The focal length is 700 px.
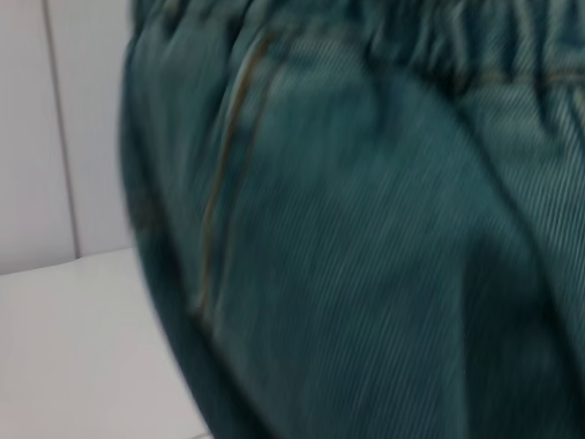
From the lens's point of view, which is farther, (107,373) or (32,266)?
(32,266)

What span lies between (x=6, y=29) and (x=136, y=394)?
0.608 meters

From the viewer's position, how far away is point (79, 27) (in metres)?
0.958

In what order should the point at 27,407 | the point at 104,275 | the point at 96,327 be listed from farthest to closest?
1. the point at 104,275
2. the point at 96,327
3. the point at 27,407

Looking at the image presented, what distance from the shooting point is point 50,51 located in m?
0.939

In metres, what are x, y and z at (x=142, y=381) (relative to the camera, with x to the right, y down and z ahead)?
(-0.111, 0.120, 0.516)

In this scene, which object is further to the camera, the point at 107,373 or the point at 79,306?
the point at 79,306

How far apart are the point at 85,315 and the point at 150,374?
0.197m

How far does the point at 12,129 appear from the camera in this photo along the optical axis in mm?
920

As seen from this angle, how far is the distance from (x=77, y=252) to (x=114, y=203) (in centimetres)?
8.8

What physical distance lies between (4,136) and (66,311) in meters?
0.318

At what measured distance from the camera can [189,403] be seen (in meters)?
0.474

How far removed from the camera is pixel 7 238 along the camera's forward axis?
36.75 inches

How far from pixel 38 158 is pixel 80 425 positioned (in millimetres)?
580

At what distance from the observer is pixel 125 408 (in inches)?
18.61

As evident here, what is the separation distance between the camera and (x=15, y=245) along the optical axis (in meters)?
0.941

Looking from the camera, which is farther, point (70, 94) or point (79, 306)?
point (70, 94)

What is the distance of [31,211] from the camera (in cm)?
94.8

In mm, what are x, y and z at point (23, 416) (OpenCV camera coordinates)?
(-180, 132, 468)

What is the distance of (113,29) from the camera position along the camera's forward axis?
38.90 inches

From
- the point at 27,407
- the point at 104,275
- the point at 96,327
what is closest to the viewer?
the point at 27,407

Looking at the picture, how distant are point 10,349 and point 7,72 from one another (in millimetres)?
446

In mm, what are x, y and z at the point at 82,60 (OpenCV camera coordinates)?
(-291, -220, 967)
